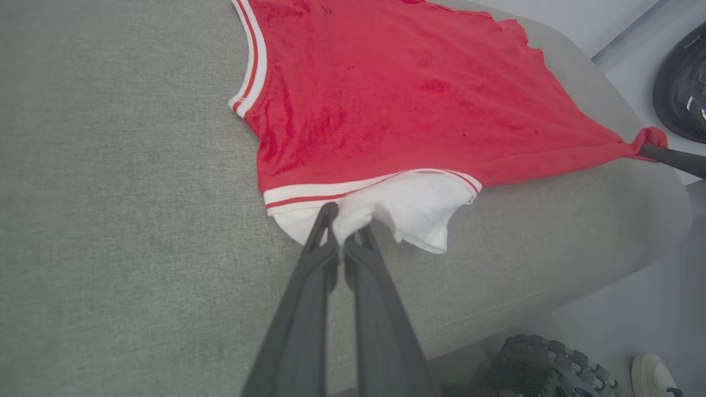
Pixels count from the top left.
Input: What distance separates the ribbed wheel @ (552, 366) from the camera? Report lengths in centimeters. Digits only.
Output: 48.7
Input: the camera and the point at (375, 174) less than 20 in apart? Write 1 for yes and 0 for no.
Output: 1
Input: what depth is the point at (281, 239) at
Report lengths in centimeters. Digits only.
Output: 19.0
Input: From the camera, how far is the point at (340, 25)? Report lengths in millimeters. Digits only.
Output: 299
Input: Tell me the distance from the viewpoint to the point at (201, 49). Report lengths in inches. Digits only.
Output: 9.0
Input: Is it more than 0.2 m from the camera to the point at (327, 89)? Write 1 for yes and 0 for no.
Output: 1
